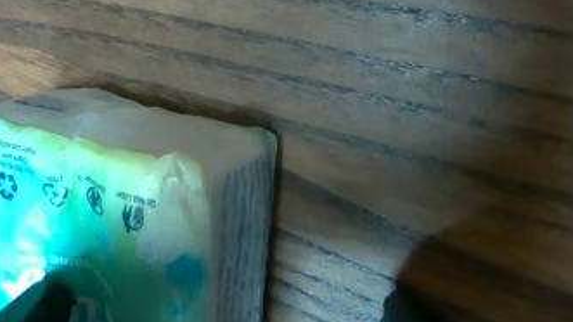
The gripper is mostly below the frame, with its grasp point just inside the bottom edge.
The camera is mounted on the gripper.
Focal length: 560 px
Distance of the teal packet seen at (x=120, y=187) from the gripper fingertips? Roughly 3.2 centimetres
